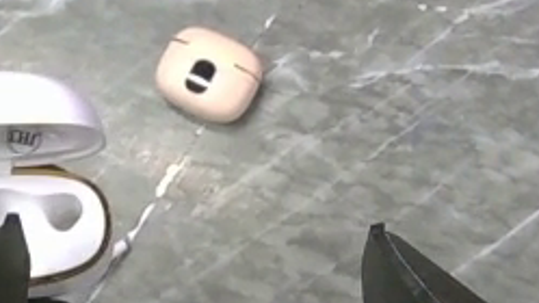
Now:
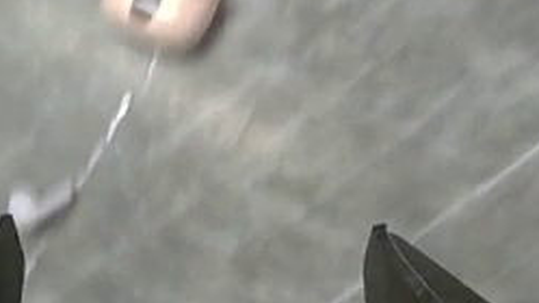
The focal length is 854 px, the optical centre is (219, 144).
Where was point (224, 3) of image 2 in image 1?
[264, 80]
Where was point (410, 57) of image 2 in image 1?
[424, 134]
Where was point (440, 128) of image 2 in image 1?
[450, 197]
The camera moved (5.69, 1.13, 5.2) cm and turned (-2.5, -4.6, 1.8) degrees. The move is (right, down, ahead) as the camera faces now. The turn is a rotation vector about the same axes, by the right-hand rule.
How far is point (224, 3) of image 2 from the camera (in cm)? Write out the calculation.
In image 1: (264, 80)
Lens distortion: small
With the camera's turn undone = (264, 80) rotated by (2.5, 4.6, -1.8) degrees = (331, 39)
Parallax in x = 331 - 224 = 107 px
Pixels from centre = 331 - 219 = 112 px
Depth = (focal length × move right - pixels from centre × move ahead) / parallax = (854 × 5.69 - 112 × 5.2) / 107 = (4859.26 - 582.4) / 107 = 4276.86 / 107 = 40.0 cm
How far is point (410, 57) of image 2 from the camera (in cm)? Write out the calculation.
In image 1: (424, 134)
Lens distortion: small
With the camera's turn undone = (424, 134) rotated by (2.5, 4.6, -1.8) degrees = (497, 88)
Parallax in x = 497 - 410 = 87 px
Pixels from centre = 497 - 219 = 278 px
Depth = (focal length × move right - pixels from centre × move ahead) / parallax = (854 × 5.69 - 278 × 5.2) / 87 = (4859.26 - 1445.6) / 87 = 3413.66 / 87 = 39.2 cm
